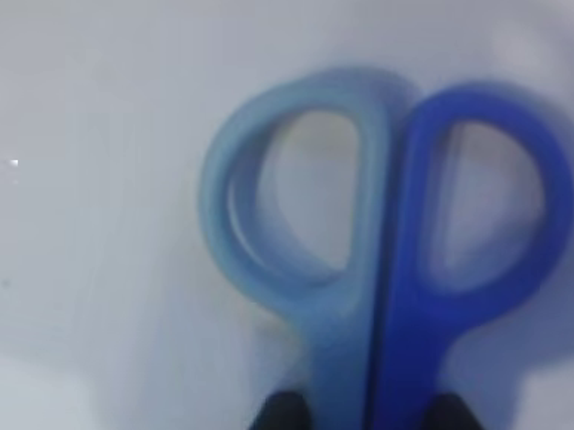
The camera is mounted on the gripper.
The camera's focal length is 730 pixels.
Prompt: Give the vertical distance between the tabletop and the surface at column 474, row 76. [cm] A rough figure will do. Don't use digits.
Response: zero centimetres

